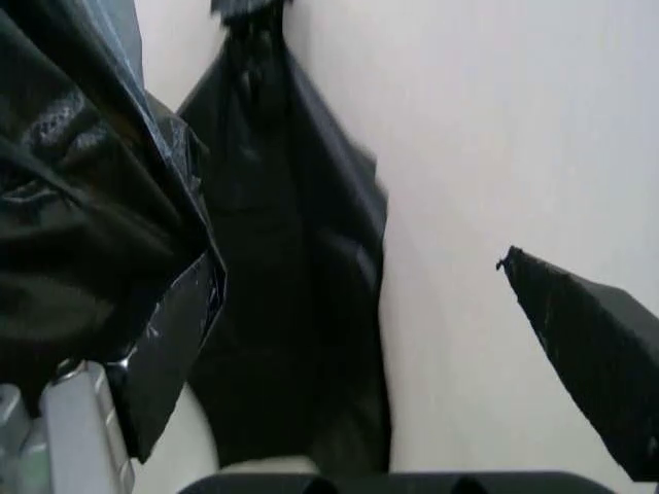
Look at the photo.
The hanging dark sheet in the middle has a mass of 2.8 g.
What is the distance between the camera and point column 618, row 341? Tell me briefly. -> Roughly 7.6 cm.
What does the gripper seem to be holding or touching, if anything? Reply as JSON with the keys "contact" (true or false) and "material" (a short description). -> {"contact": true, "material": "dark, shiny, plastic-like sheet"}
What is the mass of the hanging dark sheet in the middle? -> 2.8 g
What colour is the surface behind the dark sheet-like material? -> The surface is a pale off-white.
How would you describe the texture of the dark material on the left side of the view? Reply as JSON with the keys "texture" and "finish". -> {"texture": "wrinkled", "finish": "shiny"}
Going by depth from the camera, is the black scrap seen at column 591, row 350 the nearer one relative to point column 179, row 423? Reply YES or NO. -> YES
